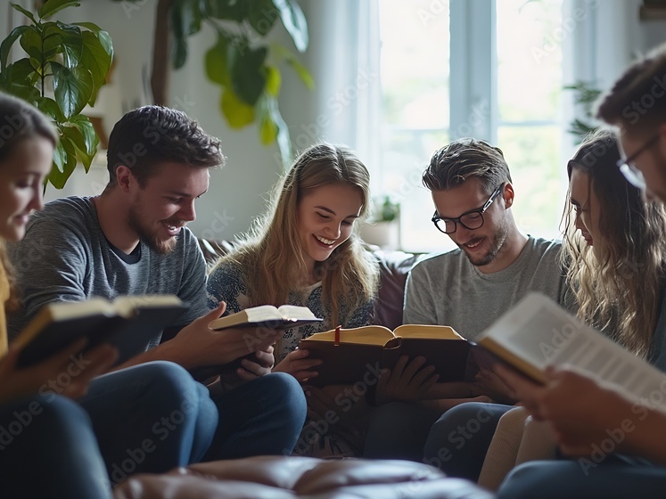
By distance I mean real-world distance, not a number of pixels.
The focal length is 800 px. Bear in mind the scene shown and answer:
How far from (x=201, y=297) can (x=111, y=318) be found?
0.95 m

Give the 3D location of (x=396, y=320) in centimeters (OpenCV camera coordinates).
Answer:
(20, 22, 247)

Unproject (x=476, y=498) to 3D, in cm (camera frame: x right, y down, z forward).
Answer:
(22, 37, 119)

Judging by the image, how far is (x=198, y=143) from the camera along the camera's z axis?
207cm

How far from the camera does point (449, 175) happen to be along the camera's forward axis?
7.12 feet

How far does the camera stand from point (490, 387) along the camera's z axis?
2041mm

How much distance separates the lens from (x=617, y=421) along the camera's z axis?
1107 mm

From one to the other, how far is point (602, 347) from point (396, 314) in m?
1.25

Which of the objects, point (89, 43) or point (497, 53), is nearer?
point (89, 43)

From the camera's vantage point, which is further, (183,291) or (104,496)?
(183,291)

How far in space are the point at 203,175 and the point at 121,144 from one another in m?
0.22

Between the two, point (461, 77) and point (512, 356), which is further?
point (461, 77)

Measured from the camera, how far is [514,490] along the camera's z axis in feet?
3.97

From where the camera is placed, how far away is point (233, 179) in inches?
156

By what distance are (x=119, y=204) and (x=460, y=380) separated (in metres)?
0.98

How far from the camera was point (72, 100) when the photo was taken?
254 centimetres

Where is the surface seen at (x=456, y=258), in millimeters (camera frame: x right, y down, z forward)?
(368, 28, 2382)

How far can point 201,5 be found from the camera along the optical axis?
344 centimetres

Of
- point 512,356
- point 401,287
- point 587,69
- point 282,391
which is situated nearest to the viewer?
point 512,356

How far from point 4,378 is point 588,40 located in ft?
9.92

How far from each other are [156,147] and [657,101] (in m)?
1.27

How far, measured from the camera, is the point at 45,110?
2.54 m

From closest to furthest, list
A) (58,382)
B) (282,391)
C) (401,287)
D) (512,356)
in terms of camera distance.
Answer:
1. (512,356)
2. (58,382)
3. (282,391)
4. (401,287)
